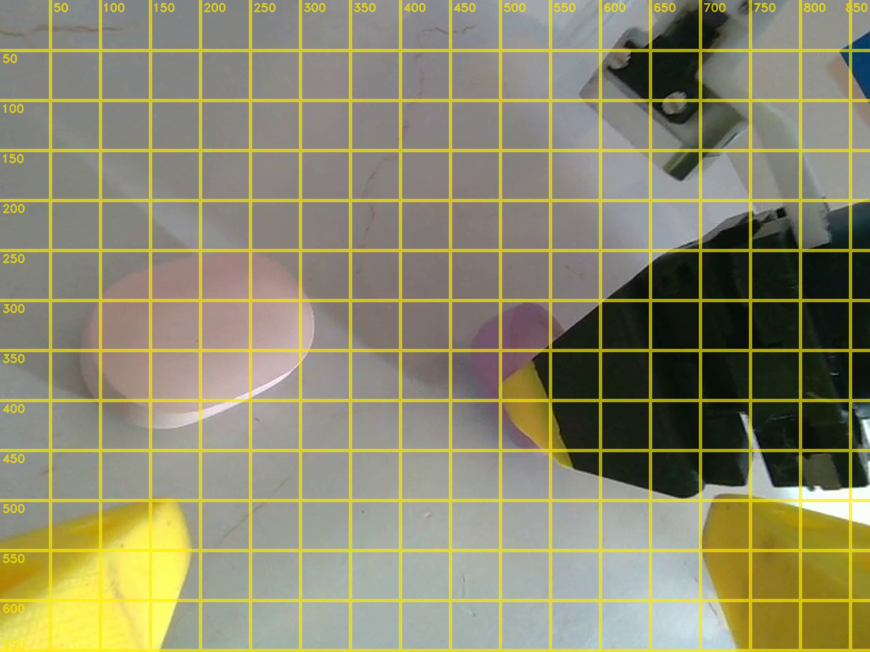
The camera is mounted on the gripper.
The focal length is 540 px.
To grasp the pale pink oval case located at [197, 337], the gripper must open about 0.041 m.
